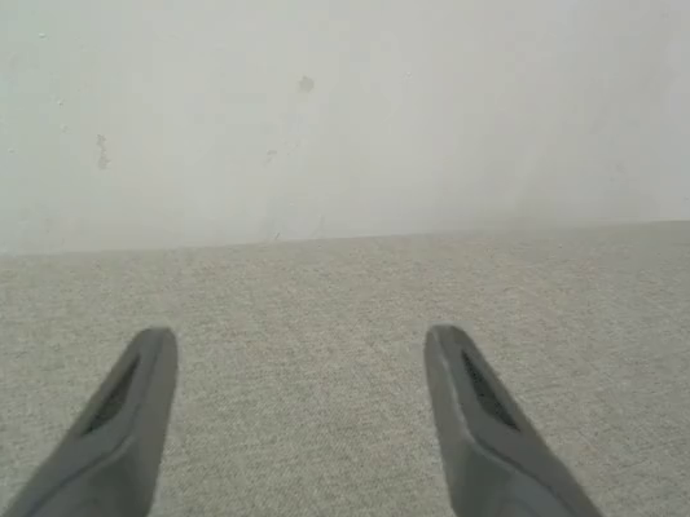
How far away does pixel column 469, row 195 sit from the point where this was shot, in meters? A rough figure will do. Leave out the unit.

0.53

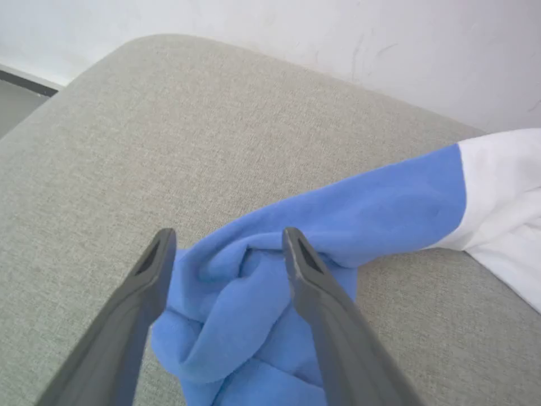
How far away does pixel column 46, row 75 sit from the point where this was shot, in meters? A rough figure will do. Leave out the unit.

0.64

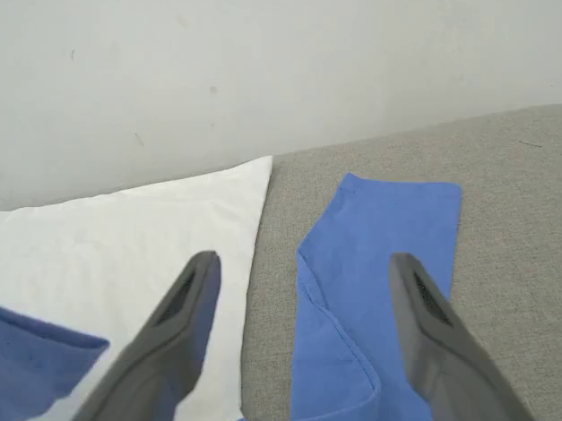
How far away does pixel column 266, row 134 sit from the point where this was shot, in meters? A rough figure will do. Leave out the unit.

0.62

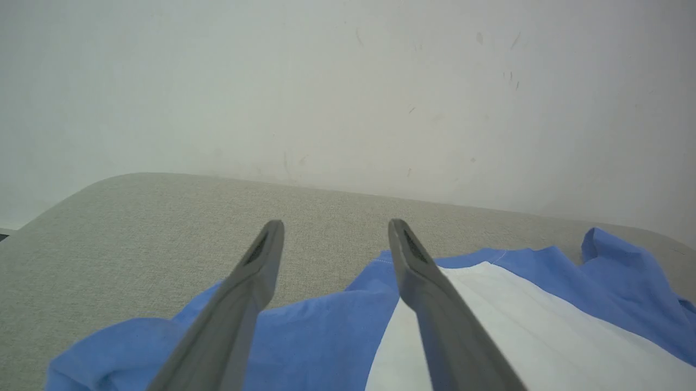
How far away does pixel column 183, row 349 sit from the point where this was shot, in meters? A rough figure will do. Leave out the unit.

0.06

